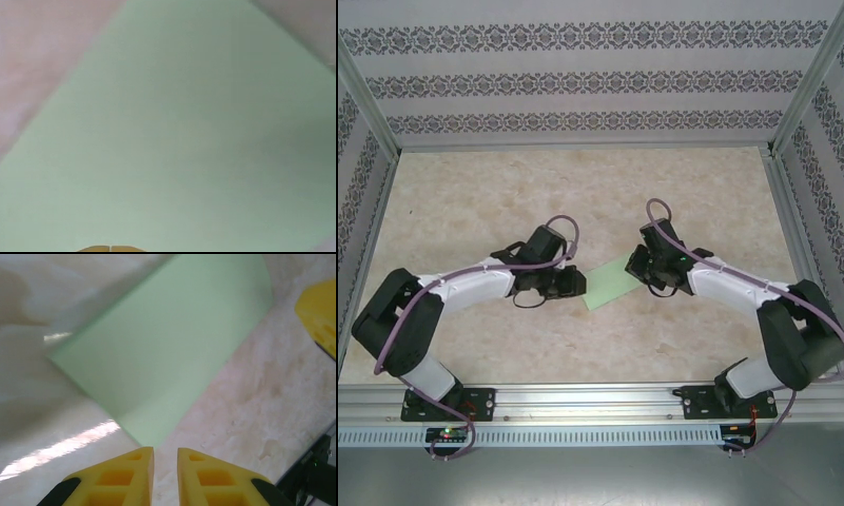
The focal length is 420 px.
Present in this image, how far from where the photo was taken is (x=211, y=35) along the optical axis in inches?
5.20

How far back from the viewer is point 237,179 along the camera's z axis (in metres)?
0.137

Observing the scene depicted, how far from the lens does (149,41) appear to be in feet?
0.460

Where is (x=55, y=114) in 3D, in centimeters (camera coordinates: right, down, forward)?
(-4.4, -0.5, 16.0)

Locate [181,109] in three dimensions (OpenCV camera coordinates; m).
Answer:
(0.004, -0.005, 0.140)

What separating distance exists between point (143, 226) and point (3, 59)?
88 mm

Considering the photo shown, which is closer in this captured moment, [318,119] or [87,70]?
[318,119]

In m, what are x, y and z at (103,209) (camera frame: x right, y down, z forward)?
(-0.025, 0.031, 0.159)

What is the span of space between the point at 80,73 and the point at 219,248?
3.07 inches

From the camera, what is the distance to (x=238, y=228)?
13.9cm

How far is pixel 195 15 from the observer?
5.24 inches

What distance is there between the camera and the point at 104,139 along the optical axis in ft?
0.504

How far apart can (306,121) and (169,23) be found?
0.169ft

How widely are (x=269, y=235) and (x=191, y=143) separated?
0.037 metres

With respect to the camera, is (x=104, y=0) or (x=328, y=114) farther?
(x=104, y=0)

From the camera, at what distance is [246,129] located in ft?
0.436

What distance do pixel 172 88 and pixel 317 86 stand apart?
43mm

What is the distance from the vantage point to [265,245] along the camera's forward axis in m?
0.137

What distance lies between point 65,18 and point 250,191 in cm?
8.9

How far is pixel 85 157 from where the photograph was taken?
0.158m
